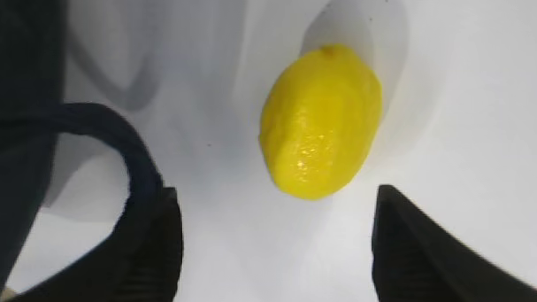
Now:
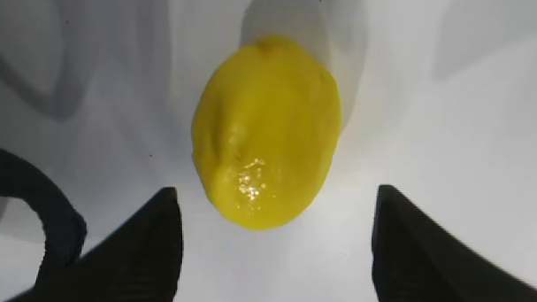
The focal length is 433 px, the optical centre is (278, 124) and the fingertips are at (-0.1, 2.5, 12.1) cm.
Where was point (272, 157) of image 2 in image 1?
[330, 135]
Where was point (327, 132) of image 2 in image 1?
[371, 121]
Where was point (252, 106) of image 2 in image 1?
[317, 95]
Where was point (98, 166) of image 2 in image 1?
[162, 153]
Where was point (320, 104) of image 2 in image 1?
[368, 97]
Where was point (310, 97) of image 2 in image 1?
[361, 91]
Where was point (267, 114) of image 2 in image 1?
[328, 102]
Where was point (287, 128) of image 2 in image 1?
[342, 114]
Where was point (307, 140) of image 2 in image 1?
[356, 125]
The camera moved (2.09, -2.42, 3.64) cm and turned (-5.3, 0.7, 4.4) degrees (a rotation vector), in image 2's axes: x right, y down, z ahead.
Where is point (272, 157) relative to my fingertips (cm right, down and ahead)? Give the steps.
Same point in image 1: (330, 135)
Lens distortion: small
With the camera's turn undone = (330, 135) rotated by (5.3, -0.7, -4.4) degrees = (324, 91)
Parallax in y = 91 - 157 = -66 px
Pixels from centre = 91 - 124 = -33 px
Depth = (focal length × move down - pixels from centre × move ahead) / parallax = (433 × (-2.42) - (-33) × 3.64) / (-66) = (-1047.86 - (-120.12)) / (-66) = -927.74 / (-66) = 14.1 cm
Right of the camera = (x - centre x) × depth / focal length = (272 - 278) × 14.1 / 433 = -0.2 cm
Down from the camera = (y - centre y) × depth / focal length = (157 - 124) × 14.1 / 433 = 1.1 cm
Offset = (right, down, depth) - fingertips = (-0.2, 1.1, 14.1) - (-0.1, 2.5, 12.1) = (-0.1, -1.4, 2.0) cm
Between the fingers? no
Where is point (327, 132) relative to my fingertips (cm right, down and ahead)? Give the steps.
Same point in image 1: (371, 121)
Lens distortion: small
With the camera's turn undone = (371, 121) rotated by (5.3, -0.7, -4.4) degrees = (364, 74)
Parallax in y = 74 - 132 = -58 px
Pixels from centre = 74 - 124 = -50 px
Depth = (focal length × move down - pixels from centre × move ahead) / parallax = (433 × (-2.42) - (-50) × 3.64) / (-58) = (-1047.86 - (-182)) / (-58) = -865.86 / (-58) = 14.9 cm
Right of the camera = (x - centre x) × depth / focal length = (327 - 278) × 14.9 / 433 = 1.7 cm
Down from the camera = (y - centre y) × depth / focal length = (132 - 124) × 14.9 / 433 = 0.3 cm
Offset = (right, down, depth) - fingertips = (1.7, 0.3, 14.9) - (-0.1, 2.5, 12.1) = (1.8, -2.2, 2.8) cm
Between the fingers? no
